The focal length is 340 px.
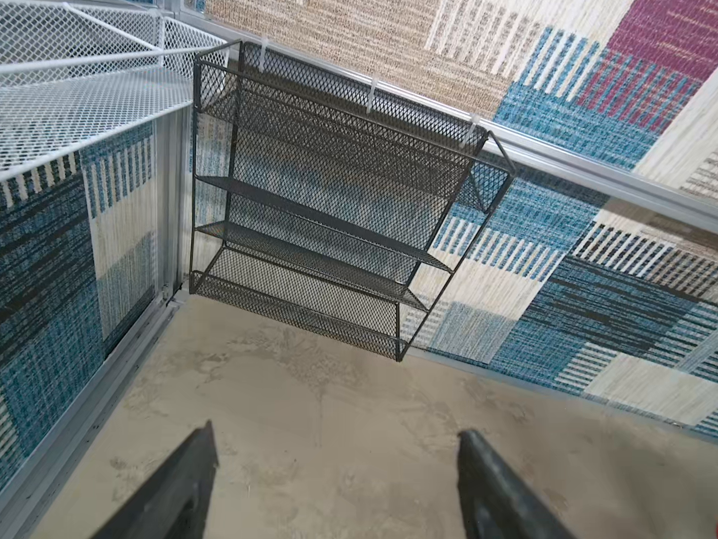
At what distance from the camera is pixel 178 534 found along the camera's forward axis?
0.257 feet

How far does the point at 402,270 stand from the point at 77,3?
19.00 inches

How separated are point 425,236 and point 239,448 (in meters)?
0.37

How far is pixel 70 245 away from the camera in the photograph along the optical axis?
355mm

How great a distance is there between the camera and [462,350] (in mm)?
702

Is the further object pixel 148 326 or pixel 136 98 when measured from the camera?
pixel 148 326

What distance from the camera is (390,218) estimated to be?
1.734 ft

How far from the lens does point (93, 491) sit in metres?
0.35

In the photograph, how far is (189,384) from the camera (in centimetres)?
46.4

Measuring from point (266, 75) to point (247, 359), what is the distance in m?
0.38

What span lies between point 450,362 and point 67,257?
2.016 ft

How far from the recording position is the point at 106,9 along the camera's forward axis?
0.28 m

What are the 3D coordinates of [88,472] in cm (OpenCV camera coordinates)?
(-29.1, 20.4, 35.5)

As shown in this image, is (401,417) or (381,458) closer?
(381,458)

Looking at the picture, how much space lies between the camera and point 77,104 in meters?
0.23

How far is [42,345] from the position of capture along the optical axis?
355 millimetres

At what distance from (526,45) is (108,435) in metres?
0.66

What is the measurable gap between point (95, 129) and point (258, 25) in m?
0.28

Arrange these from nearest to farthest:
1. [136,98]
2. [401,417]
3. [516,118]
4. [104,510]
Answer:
[136,98]
[104,510]
[516,118]
[401,417]

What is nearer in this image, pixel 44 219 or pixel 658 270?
pixel 44 219

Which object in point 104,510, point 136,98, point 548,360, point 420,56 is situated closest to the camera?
point 136,98

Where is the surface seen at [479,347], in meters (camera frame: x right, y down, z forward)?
(0.234, 0.142, 0.699)

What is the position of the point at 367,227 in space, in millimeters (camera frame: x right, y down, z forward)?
(10, -64, 546)
